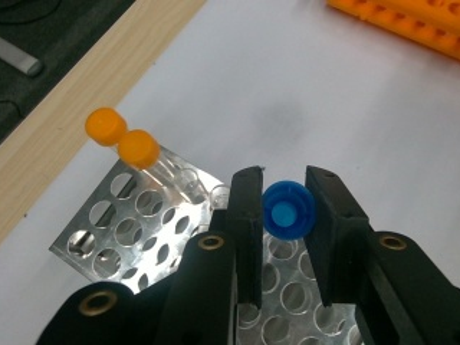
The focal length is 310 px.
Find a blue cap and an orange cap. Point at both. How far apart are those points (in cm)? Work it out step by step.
Blue cap: pixel (289, 206), depth ≈ 9.2 cm
Orange cap: pixel (105, 124), depth ≈ 17.7 cm
Difference in the image plane ≈ 10.2 cm
Depth difference = 17.7 - 9.2 = 8.5 cm
Total distance = sqrt(difference in the image plane^2 + depth difference^2) = sqrt(10.2^2 + 8.5^2) = 13.3 cm
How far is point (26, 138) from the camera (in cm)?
34.3
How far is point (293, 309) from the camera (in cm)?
19.3
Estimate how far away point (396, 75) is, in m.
0.327
